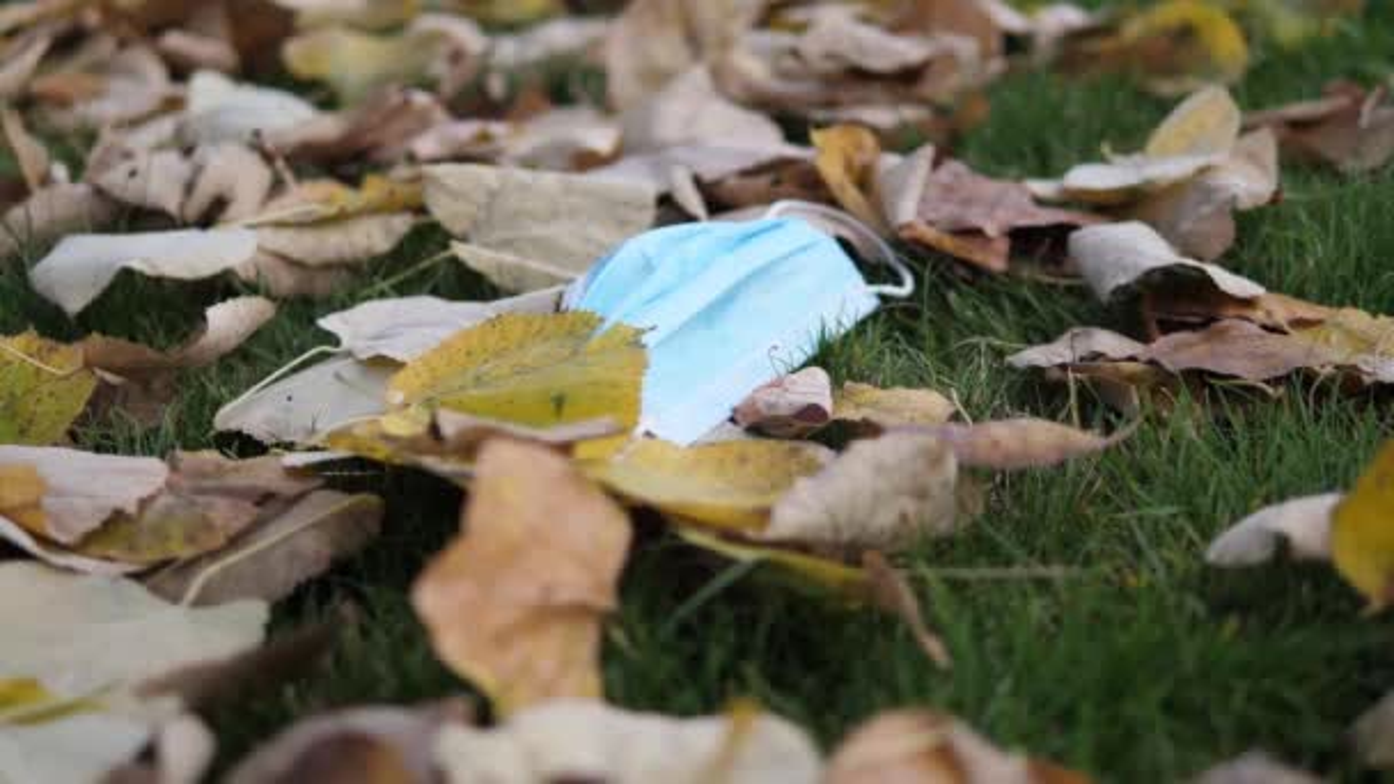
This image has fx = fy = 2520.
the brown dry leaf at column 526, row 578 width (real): 5 centimetres
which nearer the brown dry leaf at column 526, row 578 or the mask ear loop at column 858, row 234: the brown dry leaf
